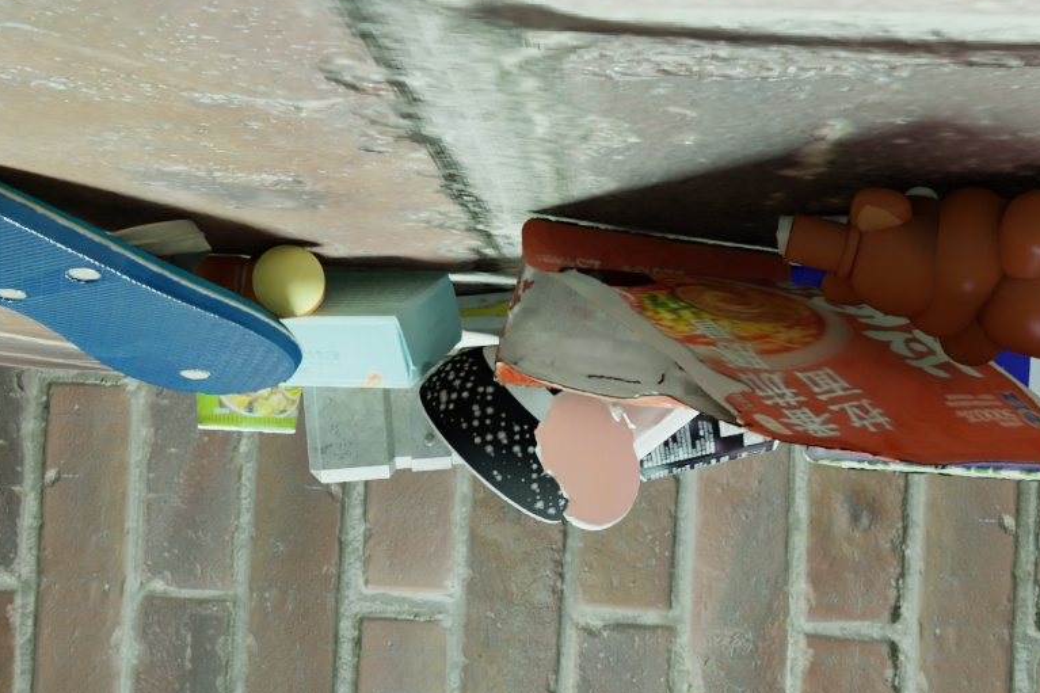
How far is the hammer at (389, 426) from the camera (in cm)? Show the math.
Edge pixels: (308, 466), (457, 455)
Real span parallel to the image plane ≈ 11.9 cm
Span in the image = sqrt((457 - 308)^2 + (466 - 455)^2) = 149 px
Focal length ≈ 1240 px
Depth = focal length * real span / span in the image = 1240 * 11.9 / 149 = 99.0 cm
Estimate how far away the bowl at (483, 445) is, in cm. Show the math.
Edge pixels: (442, 363), (561, 522)
Real span parallel to the image plane ≈ 12.2 cm
Span in the image = sqrt((561 - 442)^2 + (522 - 363)^2) = 199 px
Depth = focal length * real span / span in the image = 1240 * 12.2 / 199 = 76.0 cm
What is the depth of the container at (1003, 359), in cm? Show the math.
Edge pixels: (789, 269), (1030, 373)
Real span parallel to the image plane ≈ 13.7 cm
Span in the image = sqrt((1030 - 789)^2 + (373 - 269)^2) = 262 px
Depth = focal length * real span / span in the image = 1240 * 13.7 / 262 = 64.8 cm
